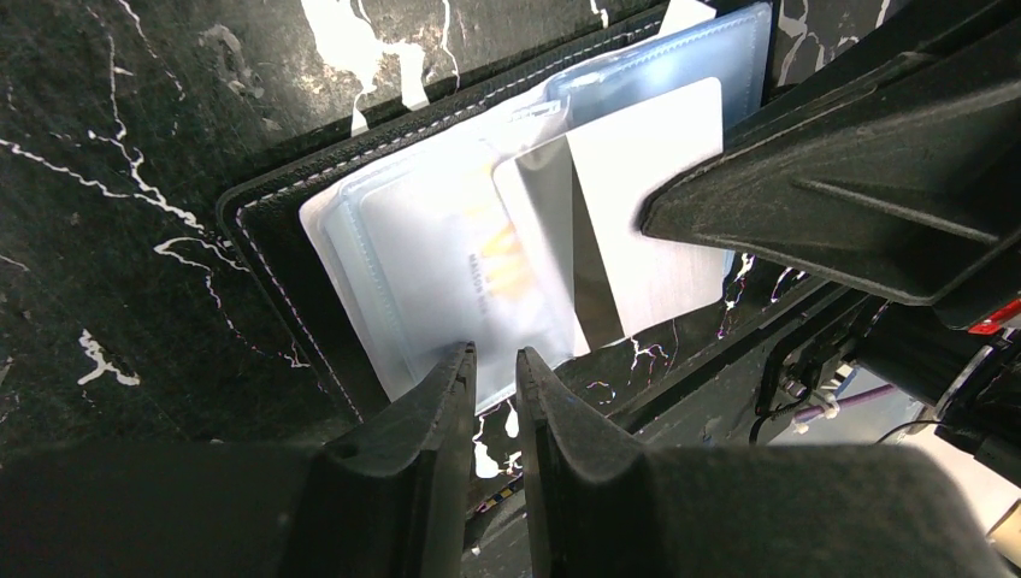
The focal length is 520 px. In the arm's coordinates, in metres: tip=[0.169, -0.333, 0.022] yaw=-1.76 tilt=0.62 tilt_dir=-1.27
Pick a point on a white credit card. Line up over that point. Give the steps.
White credit card: pixel (576, 186)
Going straight down, the gripper lands at: (488, 351)
Offset right in the image ~ 0.024 m
Offset up in the image ~ 0.047 m
Image right, in the arm's axes = (cos(yaw), sin(yaw)) = (cos(-1.76), sin(-1.76)) = (-0.188, -0.982)
Image up, in the arm's axes = (-sin(yaw), cos(yaw)) = (0.982, -0.188)
Move = offset right * image right + offset up * image up = 0.024 * (-0.188, -0.982) + 0.047 * (0.982, -0.188) = (0.042, -0.032) m
New position = tip + move = (0.169, -0.333) + (0.042, -0.032) = (0.211, -0.365) m
Length of the move = sqrt(0.042**2 + (-0.032)**2) = 0.053 m
Lined up before the move (within 0.02 m)? 0.053 >= 0.02, so no
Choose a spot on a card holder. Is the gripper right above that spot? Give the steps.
Card holder: pixel (257, 207)
Going straight down, the gripper lands at: (488, 351)
Offset right in the image ~ -0.049 m
Offset up in the image ~ 0.056 m
Image right, in the arm's axes = (cos(yaw), sin(yaw)) = (cos(-1.76), sin(-1.76)) = (-0.188, -0.982)
Image up, in the arm's axes = (-sin(yaw), cos(yaw)) = (0.982, -0.188)
Move = offset right * image right + offset up * image up = -0.049 * (-0.188, -0.982) + 0.056 * (0.982, -0.188) = (0.064, 0.038) m
New position = tip + move = (0.169, -0.333) + (0.064, 0.038) = (0.233, -0.295) m
Length of the move = sqrt(0.064**2 + 0.038**2) = 0.074 m
Lined up (within 0.02 m)? 0.074 >= 0.02, so no
